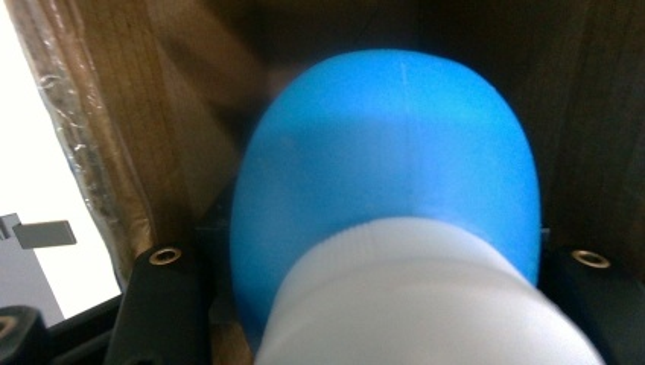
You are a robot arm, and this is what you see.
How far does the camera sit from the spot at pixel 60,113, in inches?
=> about 2 in
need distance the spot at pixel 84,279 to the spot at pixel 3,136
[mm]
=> about 121 mm
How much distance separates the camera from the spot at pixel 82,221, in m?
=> about 0.25 m
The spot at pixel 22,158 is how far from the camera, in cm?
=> about 23 cm
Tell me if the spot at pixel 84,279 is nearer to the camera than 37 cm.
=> yep
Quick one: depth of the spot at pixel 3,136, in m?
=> about 0.23 m
